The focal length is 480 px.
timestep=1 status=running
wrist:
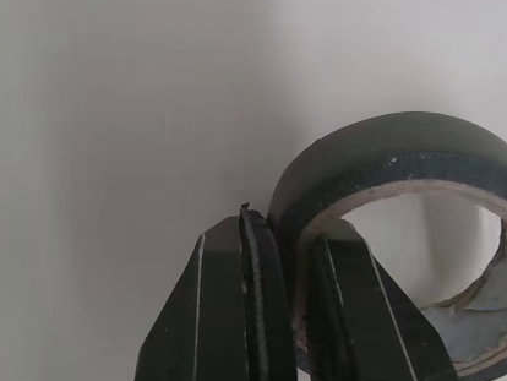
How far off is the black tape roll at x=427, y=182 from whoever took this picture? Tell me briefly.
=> About 7.5 cm.
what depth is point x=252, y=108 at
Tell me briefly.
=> About 10.3 cm.
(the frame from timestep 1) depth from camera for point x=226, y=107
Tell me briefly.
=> Approximately 10.3 cm.
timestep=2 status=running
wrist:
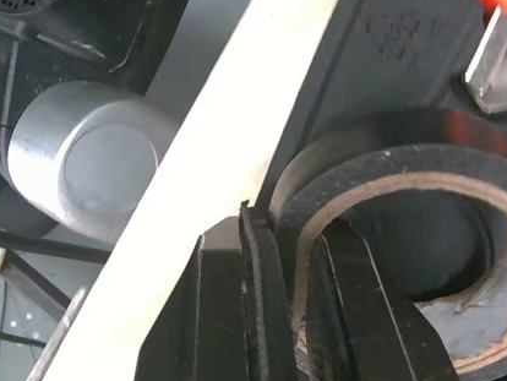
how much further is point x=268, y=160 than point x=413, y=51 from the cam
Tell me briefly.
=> 2.7 cm farther.
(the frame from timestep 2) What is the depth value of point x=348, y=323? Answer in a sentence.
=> Its depth is about 6.6 cm.
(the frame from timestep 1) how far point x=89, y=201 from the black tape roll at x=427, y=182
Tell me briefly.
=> Just about 7.2 cm.
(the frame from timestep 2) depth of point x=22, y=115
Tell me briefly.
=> Looks like 24.5 cm.
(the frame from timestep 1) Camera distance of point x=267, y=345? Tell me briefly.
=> Roughly 6.4 cm.
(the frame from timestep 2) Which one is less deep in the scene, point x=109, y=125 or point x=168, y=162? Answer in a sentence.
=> Point x=168, y=162 is nearer.
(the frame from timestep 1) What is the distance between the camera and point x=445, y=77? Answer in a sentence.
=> Its depth is about 10.2 cm.
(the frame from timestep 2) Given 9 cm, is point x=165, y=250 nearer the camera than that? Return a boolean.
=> False
